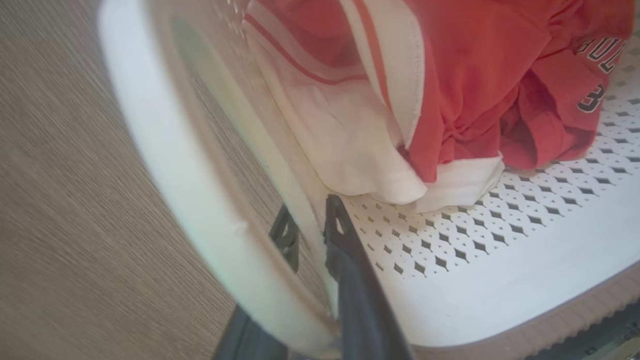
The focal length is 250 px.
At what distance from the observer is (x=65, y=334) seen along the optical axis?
0.893ft

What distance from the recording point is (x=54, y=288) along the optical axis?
0.801 feet

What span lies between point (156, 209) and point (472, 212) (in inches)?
10.13

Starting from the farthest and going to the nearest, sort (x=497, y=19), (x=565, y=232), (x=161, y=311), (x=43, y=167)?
(x=161, y=311)
(x=43, y=167)
(x=565, y=232)
(x=497, y=19)

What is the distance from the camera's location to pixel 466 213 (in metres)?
0.17

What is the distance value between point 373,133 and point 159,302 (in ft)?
0.95

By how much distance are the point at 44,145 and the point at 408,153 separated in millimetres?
272

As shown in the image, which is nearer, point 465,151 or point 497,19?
point 497,19

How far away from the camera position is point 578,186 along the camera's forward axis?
0.15 m

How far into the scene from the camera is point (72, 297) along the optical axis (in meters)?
0.25

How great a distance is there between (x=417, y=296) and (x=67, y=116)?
0.27 m

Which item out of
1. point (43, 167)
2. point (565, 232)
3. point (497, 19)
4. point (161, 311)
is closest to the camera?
point (497, 19)

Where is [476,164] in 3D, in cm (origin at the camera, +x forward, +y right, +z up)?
(15.8, 10.0, 1.0)

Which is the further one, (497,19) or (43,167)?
(43,167)

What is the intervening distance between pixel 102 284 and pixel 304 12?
1.033ft

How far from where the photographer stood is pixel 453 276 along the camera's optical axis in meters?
0.14

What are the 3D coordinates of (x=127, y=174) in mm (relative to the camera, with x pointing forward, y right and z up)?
(210, -163, 4)

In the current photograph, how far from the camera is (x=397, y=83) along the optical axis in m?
0.10

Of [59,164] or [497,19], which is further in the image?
[59,164]

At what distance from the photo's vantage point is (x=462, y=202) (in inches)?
6.60

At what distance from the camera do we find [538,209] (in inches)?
6.12

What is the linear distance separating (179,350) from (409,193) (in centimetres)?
34.4

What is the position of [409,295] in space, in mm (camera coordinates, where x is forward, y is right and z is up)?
(131, 46, -60)
